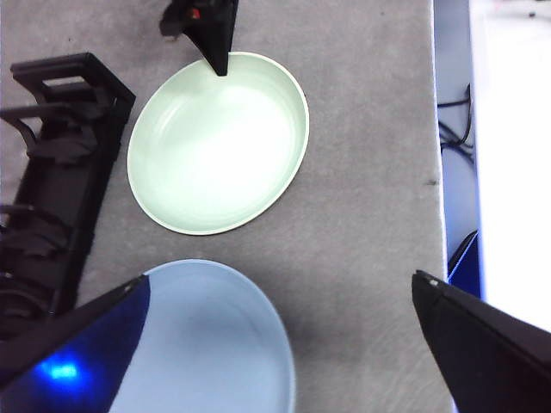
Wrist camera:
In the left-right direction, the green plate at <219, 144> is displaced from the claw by 6.8 cm left.
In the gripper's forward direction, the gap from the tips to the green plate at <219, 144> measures 30.5 cm.
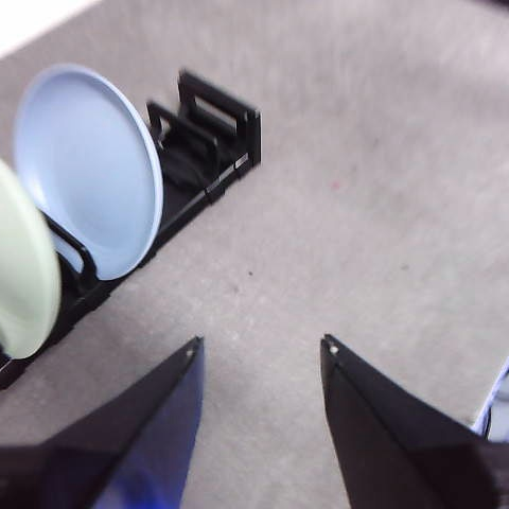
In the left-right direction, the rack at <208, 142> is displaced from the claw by 5.9 cm left.
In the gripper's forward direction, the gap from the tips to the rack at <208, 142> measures 42.2 cm.
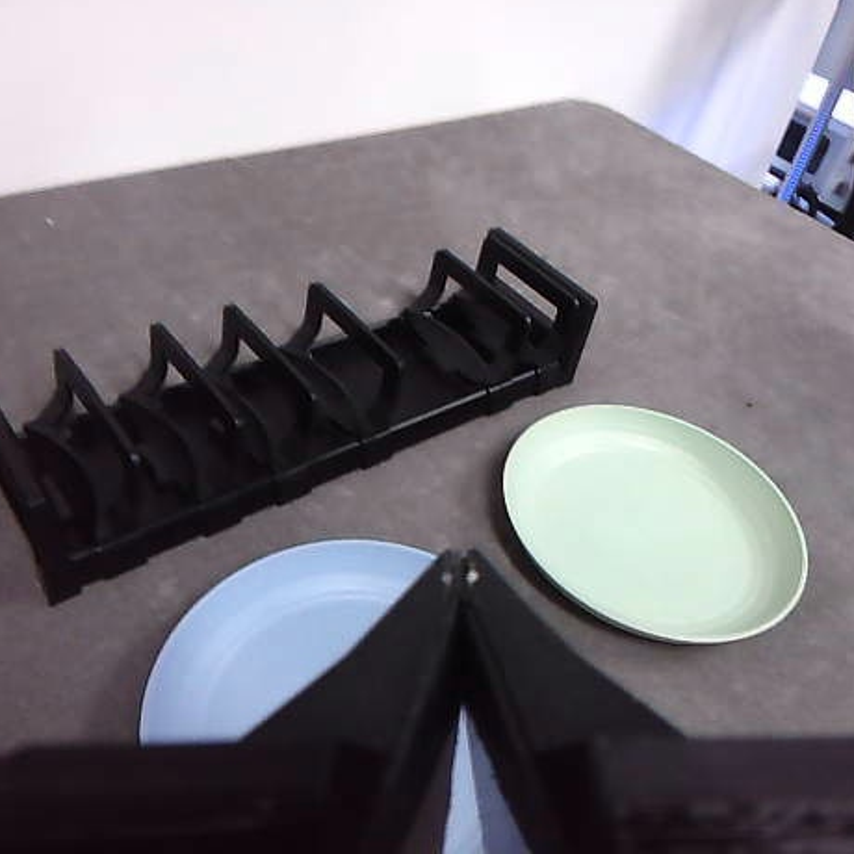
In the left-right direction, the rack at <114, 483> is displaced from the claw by 19.9 cm left.
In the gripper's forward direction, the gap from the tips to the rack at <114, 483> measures 32.6 cm.
